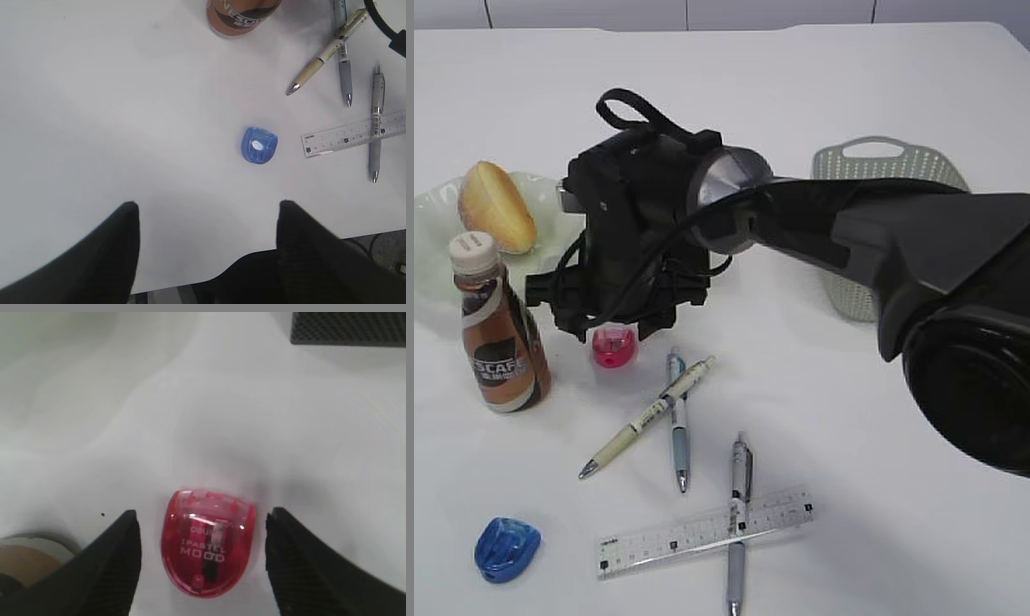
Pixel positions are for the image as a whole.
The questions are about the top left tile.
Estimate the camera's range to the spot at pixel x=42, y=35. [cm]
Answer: 31.4 cm
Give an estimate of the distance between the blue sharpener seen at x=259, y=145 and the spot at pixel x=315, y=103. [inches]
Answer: 3.9 in
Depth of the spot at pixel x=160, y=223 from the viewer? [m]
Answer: 0.347 m
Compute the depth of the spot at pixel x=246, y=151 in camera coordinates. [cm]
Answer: 35.3 cm
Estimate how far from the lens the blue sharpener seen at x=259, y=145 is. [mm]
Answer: 350 mm
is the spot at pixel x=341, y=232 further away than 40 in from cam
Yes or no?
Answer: no
